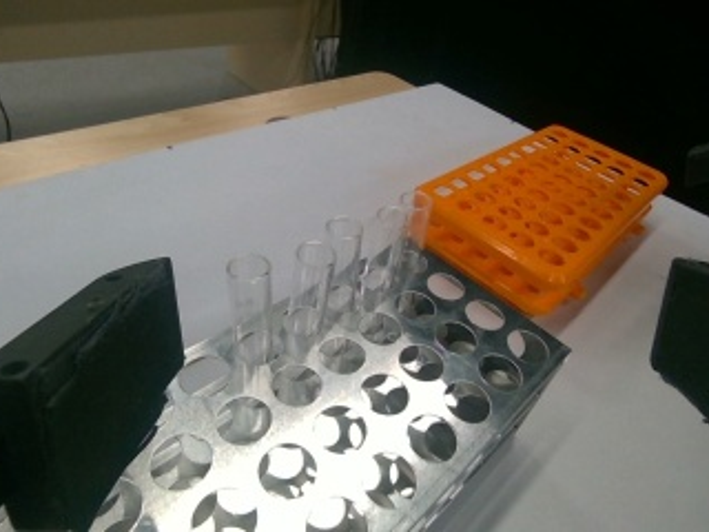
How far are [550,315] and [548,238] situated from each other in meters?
0.057

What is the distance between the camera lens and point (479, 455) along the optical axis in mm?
170

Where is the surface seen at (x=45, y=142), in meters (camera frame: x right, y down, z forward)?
(-0.281, -0.112, 0.437)

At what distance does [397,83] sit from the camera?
694 mm

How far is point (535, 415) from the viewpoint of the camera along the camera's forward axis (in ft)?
0.897

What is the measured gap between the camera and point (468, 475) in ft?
0.538

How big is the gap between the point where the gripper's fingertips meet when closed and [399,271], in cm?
12.4

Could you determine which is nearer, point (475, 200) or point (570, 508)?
point (570, 508)

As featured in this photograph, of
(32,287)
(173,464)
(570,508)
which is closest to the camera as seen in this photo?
(173,464)

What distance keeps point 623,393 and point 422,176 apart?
25.6cm

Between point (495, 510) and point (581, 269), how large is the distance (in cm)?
16.8

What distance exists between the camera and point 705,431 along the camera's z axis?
28.3cm

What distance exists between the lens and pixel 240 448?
156mm

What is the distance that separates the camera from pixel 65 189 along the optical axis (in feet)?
1.181

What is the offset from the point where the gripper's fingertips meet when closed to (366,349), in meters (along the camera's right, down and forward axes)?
(-0.008, 0.028, 0.084)

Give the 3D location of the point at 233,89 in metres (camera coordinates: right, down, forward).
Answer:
(-0.516, -0.755, 2.058)

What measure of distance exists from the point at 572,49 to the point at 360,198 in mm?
949

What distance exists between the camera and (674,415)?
11.37 inches

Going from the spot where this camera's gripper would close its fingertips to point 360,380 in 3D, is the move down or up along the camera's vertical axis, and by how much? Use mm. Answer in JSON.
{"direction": "down", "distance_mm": 37}

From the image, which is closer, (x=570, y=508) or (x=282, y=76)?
(x=570, y=508)

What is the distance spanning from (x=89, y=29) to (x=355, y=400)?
5.199ft

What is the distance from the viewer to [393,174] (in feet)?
1.493

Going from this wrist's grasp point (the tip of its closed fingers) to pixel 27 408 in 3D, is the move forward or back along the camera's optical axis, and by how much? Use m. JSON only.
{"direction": "back", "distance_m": 0.058}

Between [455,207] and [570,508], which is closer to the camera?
[570,508]

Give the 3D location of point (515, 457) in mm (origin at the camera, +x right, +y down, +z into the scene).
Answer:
(85, 101, 251)

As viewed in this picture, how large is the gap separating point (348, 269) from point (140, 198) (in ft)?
0.773

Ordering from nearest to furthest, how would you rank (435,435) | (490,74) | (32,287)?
1. (435,435)
2. (32,287)
3. (490,74)
